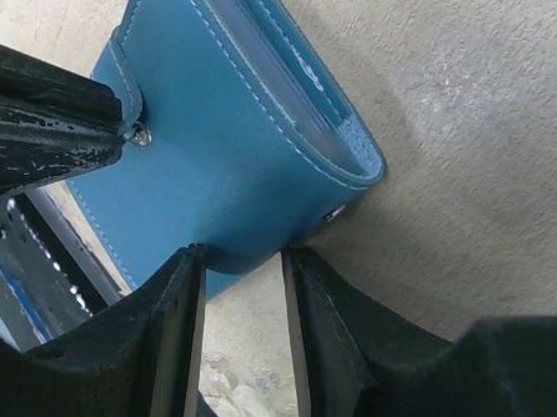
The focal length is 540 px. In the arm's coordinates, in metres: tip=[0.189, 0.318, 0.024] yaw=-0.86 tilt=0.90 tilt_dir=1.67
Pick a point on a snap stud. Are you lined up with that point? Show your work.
Snap stud: pixel (141, 134)
Going straight down, the gripper lands at: (248, 269)
Gap right in the picture ≈ -0.033 m
Gap up in the picture ≈ 0.034 m
Picture right, in the arm's axes = (cos(yaw), sin(yaw)) = (cos(-0.86), sin(-0.86)) = (0.652, -0.758)
Picture up, in the arm's axes = (-sin(yaw), cos(yaw)) = (0.758, 0.652)
Move = gap right · picture right + gap up · picture up = -0.033 · (0.652, -0.758) + 0.034 · (0.758, 0.652) = (0.004, 0.047) m
Target = tip + move = (0.189, 0.318) + (0.004, 0.047) = (0.193, 0.365) m
Length of the move = √(0.004² + 0.047²) = 0.047 m
Lined up (within 0.02 m)? 0.047 ≥ 0.02, so no
